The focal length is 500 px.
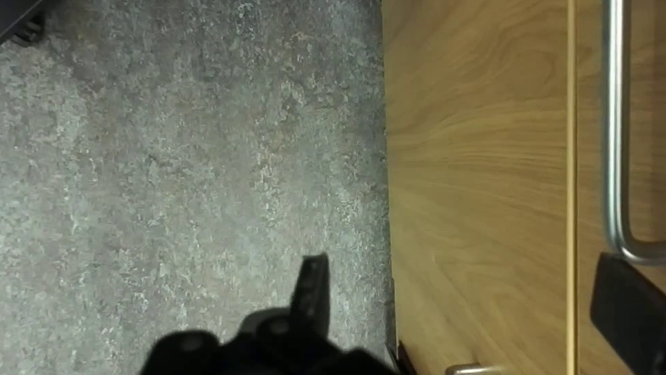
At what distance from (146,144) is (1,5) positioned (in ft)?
0.915

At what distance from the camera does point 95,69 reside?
880 millimetres

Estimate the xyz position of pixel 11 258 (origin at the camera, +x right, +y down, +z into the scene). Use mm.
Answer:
(-549, 122, 893)

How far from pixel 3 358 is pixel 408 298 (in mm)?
725

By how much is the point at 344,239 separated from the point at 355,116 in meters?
0.222

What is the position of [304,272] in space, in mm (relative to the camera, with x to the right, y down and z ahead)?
(-8, 24, 143)

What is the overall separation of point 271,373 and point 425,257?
1.643 feet

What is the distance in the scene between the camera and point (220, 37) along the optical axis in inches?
34.83

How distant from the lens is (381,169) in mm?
912

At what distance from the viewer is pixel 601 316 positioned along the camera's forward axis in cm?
14.9

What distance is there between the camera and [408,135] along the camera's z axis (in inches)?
26.29

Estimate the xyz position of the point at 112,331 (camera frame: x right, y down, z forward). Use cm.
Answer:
(-38.9, 25.6, 90.6)

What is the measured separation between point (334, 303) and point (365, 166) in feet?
0.841

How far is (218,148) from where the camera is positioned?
89.5 centimetres

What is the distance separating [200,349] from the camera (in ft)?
0.349

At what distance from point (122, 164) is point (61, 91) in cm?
15.3

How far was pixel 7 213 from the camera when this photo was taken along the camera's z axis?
0.889 metres

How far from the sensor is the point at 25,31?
33.59 inches
